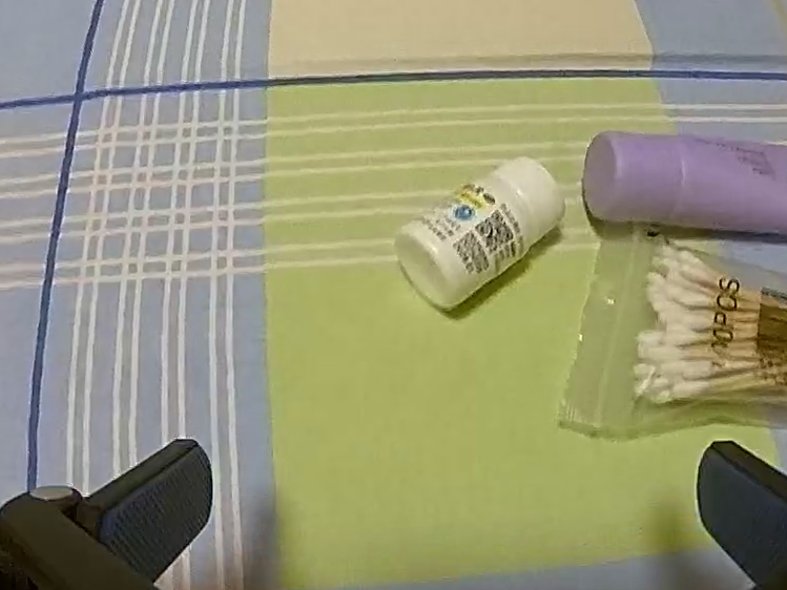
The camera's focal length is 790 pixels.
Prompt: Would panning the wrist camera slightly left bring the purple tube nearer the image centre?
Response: no

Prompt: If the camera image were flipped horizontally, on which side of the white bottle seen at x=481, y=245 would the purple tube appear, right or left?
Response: left

